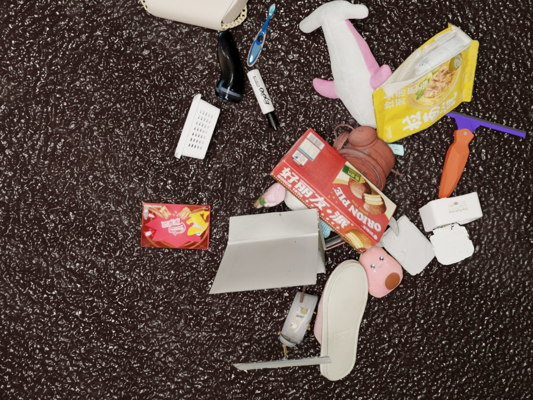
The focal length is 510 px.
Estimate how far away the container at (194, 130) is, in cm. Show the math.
Opposite edges: (200, 94), (178, 158)
Real size across the line of sight ~ 13.3 cm
Apparent size = sqrt((200 - 178)**2 + (158 - 94)**2) = 68 px
Distance = focal length * real size / apparent size = 510 * 13.3 / 68 = 99.8 cm
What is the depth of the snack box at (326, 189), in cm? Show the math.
Opposite edges: (288, 150), (383, 233)
Real size across the line of sight ~ 24.1 cm
Apparent size = sqrt((383 - 288)**2 + (233 - 150)**2) = 126 px
Distance = focal length * real size / apparent size = 510 * 24.1 / 126 = 97.5 cm
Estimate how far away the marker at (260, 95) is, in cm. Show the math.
Opposite edges: (252, 69), (276, 129)
Real size across the line of sight ~ 13.1 cm
Apparent size = sqrt((276 - 252)**2 + (129 - 69)**2) = 65 px
Distance = focal length * real size / apparent size = 510 * 13.1 / 65 = 102.8 cm
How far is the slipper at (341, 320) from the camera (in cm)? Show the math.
Opposite edges: (351, 260), (328, 379)
Real size across the line of sight ~ 25.5 cm
Apparent size = sqrt((351 - 328)**2 + (379 - 260)**2) = 121 px
Distance = focal length * real size / apparent size = 510 * 25.5 / 121 = 107.5 cm
